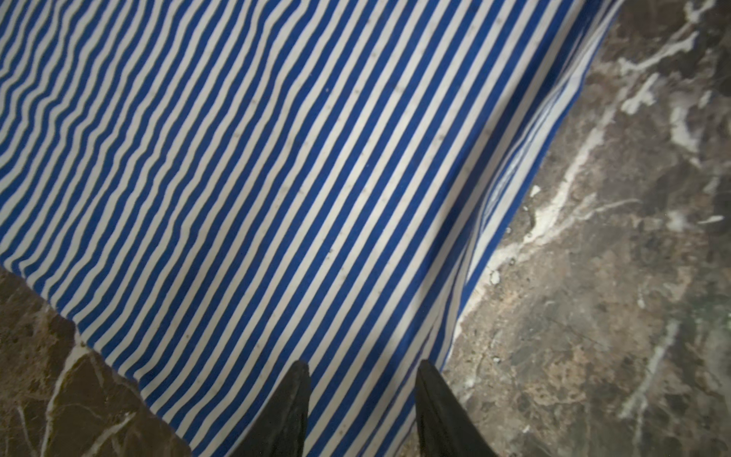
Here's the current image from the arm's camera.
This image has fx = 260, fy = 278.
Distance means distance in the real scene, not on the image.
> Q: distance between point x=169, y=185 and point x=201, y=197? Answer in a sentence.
Between point x=169, y=185 and point x=201, y=197, the distance is 2.0 cm.
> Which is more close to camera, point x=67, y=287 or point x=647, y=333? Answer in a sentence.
For point x=67, y=287 versus point x=647, y=333, closer to the camera is point x=647, y=333.
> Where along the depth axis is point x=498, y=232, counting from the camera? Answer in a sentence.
The picture puts point x=498, y=232 at a depth of 11.9 cm.
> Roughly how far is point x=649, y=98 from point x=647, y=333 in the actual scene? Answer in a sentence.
As the crow flies, point x=649, y=98 to point x=647, y=333 is 9.8 cm.
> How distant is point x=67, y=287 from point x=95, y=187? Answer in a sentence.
The segment joining point x=95, y=187 and point x=67, y=287 has a length of 5.5 cm.
